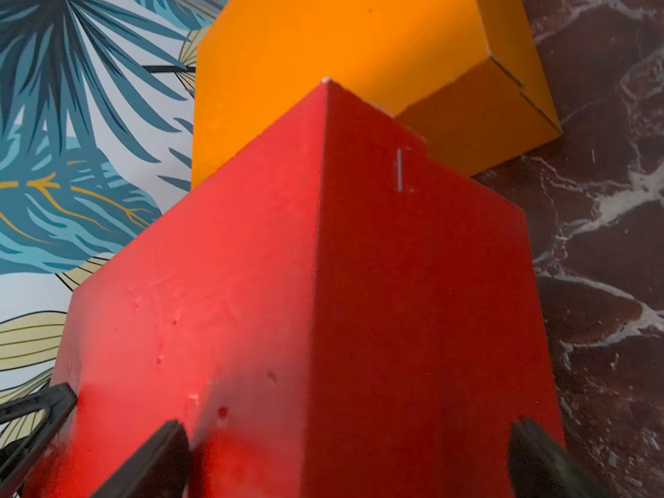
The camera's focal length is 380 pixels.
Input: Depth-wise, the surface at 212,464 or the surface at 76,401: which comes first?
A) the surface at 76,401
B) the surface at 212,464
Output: B
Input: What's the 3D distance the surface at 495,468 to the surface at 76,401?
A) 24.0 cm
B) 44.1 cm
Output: A
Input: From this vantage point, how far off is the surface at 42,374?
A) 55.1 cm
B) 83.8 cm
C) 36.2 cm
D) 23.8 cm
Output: A
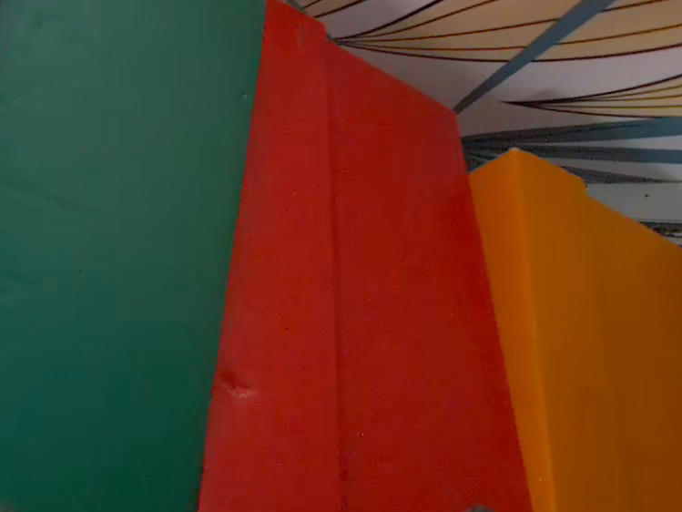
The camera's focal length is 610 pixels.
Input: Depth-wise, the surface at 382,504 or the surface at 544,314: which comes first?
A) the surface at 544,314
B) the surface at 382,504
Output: B
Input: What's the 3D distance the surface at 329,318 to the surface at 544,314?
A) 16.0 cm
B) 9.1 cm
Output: B
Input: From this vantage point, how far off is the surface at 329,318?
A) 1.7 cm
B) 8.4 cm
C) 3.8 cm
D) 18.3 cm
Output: D
